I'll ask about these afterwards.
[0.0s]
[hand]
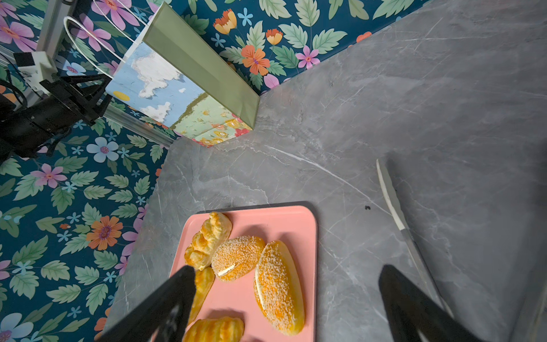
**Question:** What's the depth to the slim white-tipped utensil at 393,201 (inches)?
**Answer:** 9.3 inches

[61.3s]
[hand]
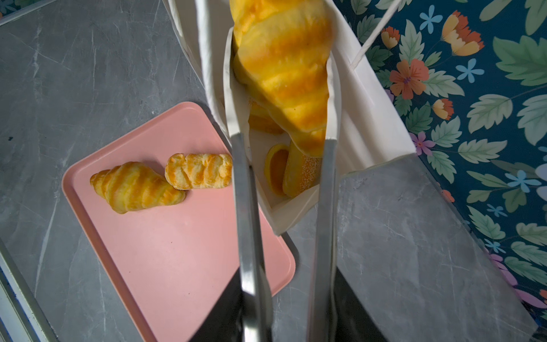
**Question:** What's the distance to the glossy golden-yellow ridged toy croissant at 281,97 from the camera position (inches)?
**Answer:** 4.9 inches

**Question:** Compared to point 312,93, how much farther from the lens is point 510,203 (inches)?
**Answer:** 8.6 inches

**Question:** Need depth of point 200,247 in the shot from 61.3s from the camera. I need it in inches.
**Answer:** 13.8 inches

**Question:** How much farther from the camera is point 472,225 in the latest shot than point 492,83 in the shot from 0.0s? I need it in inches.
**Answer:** 7.4 inches

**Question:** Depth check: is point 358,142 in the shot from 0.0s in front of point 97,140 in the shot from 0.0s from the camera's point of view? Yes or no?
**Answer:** yes

